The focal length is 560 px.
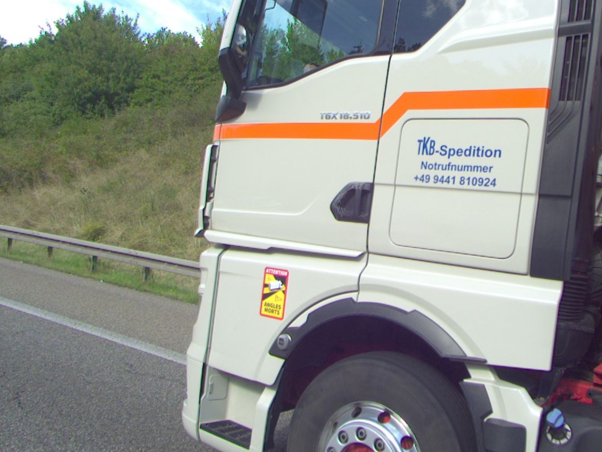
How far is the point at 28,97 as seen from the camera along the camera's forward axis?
137ft

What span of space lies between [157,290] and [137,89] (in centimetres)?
2797

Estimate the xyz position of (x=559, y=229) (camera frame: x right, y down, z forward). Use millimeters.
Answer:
(1021, 14, 2098)

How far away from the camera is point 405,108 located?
2.58 m

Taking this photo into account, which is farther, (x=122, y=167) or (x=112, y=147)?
(x=112, y=147)

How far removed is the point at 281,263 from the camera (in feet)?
9.69

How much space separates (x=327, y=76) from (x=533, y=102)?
1.04 m

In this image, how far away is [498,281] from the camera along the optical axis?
225 centimetres

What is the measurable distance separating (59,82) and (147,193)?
1841 centimetres

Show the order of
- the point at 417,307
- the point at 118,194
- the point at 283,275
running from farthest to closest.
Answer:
the point at 118,194 > the point at 283,275 > the point at 417,307

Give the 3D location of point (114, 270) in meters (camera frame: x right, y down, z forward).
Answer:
(-5.26, 1.25, 16.94)

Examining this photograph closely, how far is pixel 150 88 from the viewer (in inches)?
1455

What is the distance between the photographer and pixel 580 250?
6.69 feet

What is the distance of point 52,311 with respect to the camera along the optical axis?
849cm

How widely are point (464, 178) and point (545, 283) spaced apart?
55 centimetres

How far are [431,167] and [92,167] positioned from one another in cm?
2683

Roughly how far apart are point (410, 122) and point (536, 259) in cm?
84

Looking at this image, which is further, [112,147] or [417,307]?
[112,147]

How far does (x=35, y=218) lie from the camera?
22926 mm

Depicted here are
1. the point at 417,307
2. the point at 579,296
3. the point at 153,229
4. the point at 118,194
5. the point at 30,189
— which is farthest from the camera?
the point at 30,189

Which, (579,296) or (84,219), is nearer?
(579,296)

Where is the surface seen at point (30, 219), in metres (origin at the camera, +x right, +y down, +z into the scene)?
(-10.14, -0.19, 22.94)

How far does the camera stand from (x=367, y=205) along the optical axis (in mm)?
2655
